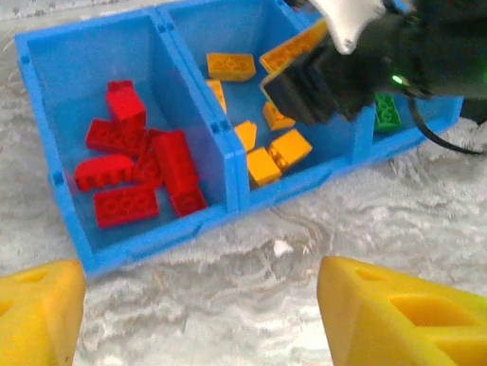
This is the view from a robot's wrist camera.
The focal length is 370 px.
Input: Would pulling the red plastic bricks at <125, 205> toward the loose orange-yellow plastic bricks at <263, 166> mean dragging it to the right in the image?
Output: yes
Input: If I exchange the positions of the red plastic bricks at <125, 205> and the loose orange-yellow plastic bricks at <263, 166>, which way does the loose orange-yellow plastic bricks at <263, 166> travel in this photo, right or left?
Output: left
